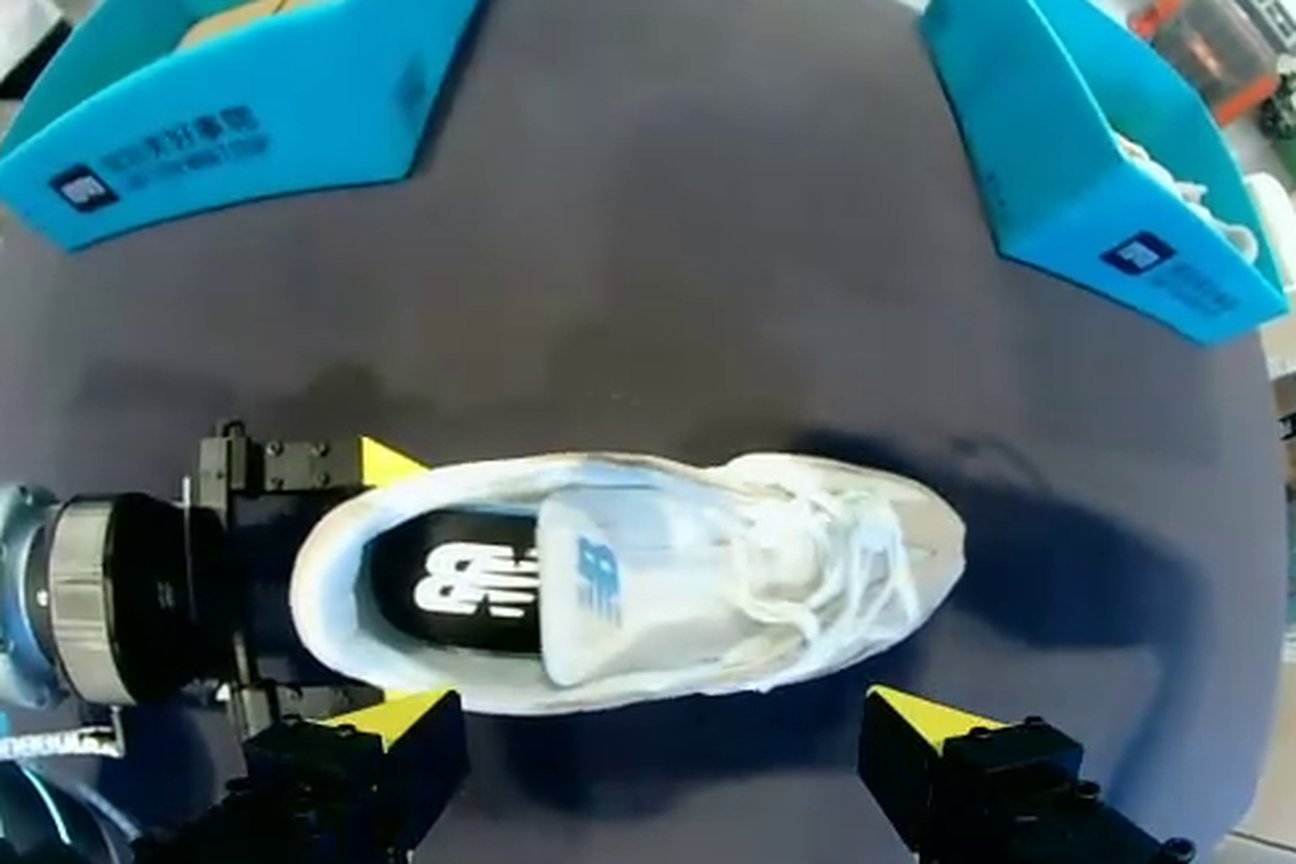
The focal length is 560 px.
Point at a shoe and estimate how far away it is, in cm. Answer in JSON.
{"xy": [562, 583], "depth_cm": 16.3}
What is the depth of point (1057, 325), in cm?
33.3
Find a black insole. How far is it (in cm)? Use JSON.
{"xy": [457, 570], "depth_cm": 20.6}
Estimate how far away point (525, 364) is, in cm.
27.0
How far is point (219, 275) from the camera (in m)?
0.245
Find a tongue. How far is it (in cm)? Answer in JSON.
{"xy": [638, 570], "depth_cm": 17.1}
